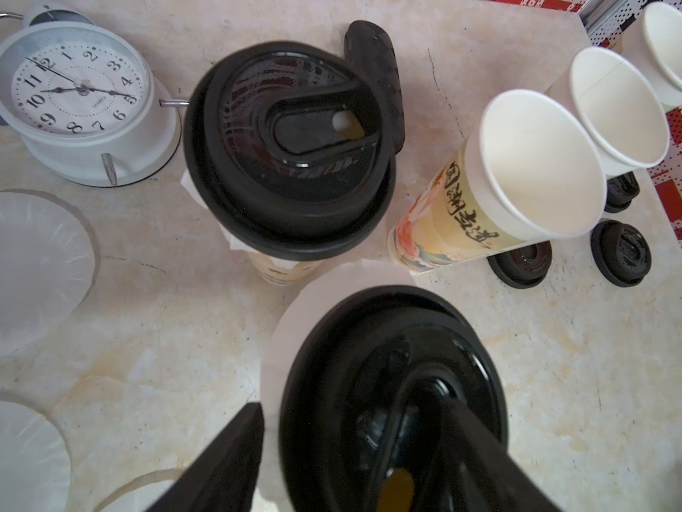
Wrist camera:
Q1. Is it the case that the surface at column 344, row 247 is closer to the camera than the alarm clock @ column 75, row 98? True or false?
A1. True

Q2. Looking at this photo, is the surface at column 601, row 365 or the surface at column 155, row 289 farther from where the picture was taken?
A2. The surface at column 601, row 365

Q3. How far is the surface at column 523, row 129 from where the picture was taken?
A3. Approx. 18.4 cm

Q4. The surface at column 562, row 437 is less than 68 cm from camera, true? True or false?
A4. True

